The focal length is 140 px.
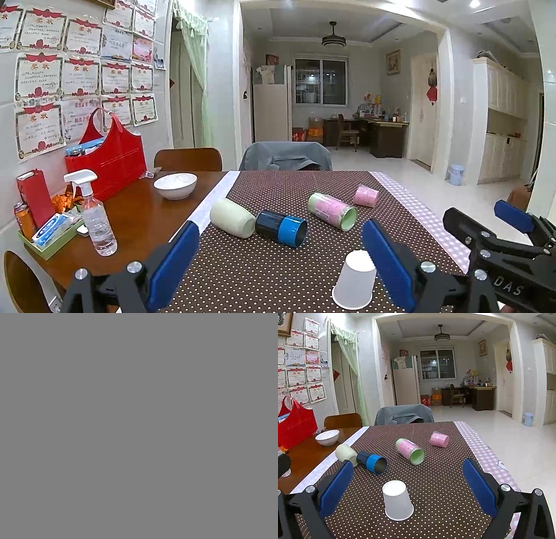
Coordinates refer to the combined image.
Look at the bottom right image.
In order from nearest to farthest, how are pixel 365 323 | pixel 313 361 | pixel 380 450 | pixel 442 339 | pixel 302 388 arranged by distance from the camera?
pixel 380 450
pixel 302 388
pixel 313 361
pixel 365 323
pixel 442 339

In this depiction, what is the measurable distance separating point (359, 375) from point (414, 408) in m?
1.729

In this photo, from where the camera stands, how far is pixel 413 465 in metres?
0.492

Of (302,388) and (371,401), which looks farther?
(371,401)

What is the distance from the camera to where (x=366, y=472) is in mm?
460

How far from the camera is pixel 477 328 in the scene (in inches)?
117.88

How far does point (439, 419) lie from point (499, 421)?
58.60 inches

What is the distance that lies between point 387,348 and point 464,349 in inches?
120.25

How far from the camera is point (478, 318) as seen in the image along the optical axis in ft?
6.645

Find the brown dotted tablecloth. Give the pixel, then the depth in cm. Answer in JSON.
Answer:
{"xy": [440, 528], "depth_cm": 23.8}

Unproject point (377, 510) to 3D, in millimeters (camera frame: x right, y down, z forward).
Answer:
(-97, 221, 294)

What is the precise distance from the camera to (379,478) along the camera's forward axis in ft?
1.400

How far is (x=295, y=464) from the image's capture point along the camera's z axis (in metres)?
0.469

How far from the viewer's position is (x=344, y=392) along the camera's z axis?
7.426 feet

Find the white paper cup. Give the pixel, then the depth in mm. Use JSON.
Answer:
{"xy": [398, 503], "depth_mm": 258}

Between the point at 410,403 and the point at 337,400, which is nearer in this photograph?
the point at 337,400

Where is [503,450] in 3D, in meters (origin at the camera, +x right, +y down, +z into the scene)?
(1.265, 0.355, 1.698)

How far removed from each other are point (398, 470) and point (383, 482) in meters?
0.081

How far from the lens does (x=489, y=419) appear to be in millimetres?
2982
